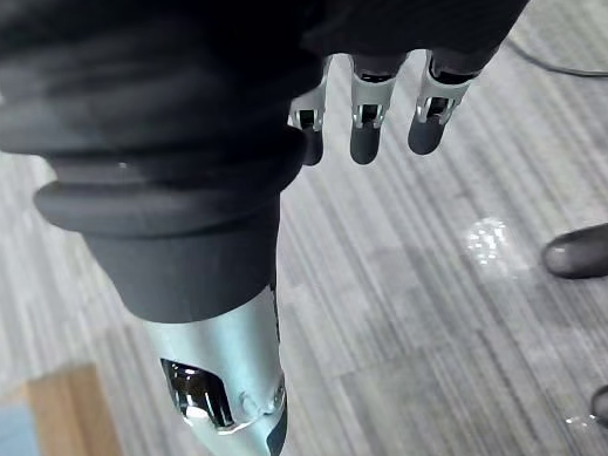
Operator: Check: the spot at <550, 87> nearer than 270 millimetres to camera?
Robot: no
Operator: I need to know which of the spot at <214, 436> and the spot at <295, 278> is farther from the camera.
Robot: the spot at <295, 278>
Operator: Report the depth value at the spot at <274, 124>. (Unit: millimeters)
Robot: 58 millimetres
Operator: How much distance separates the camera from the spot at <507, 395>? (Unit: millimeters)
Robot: 522 millimetres
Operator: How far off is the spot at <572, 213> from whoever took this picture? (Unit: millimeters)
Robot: 522 millimetres
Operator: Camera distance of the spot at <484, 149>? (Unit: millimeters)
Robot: 565 millimetres
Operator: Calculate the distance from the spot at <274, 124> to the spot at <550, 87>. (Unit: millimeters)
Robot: 637 millimetres
